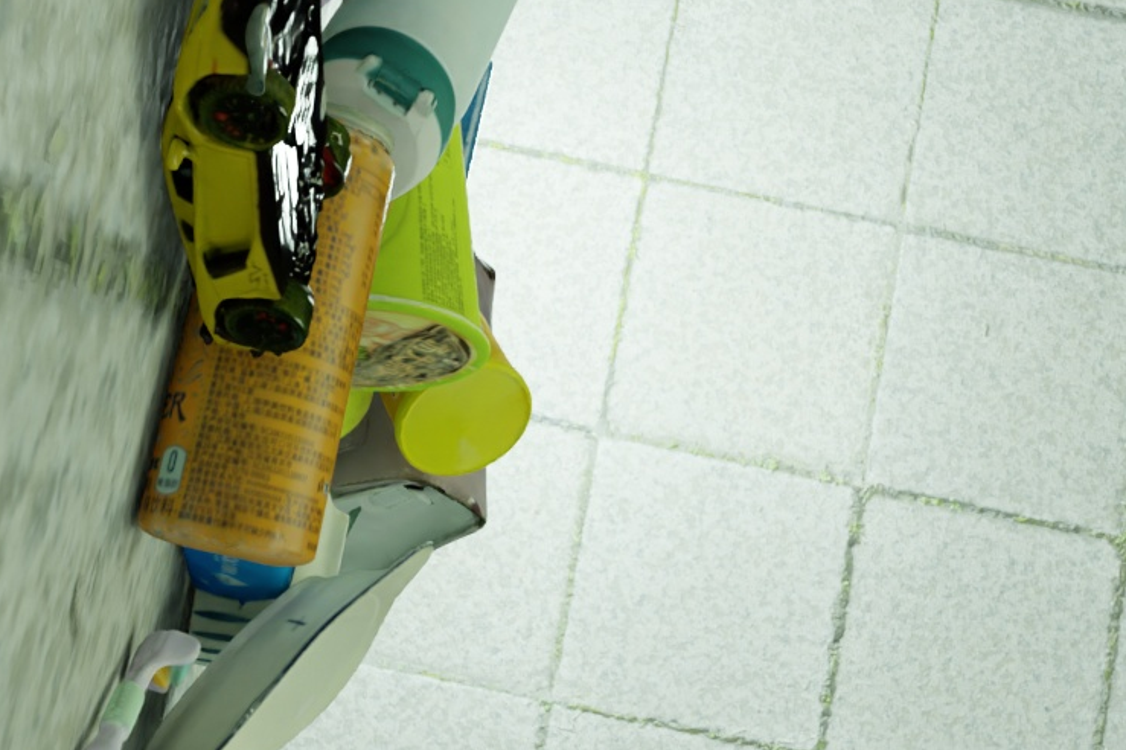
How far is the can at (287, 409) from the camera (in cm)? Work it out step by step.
Edges: (351, 132), (258, 564)
True span ~ 14.5 cm
Span in the image = sqrt((351 - 258)**2 + (564 - 132)**2) = 442 px
Focal length ~ 1400 px
Depth = focal length * true span / span in the image = 1400 * 14.5 / 442 = 45.9 cm
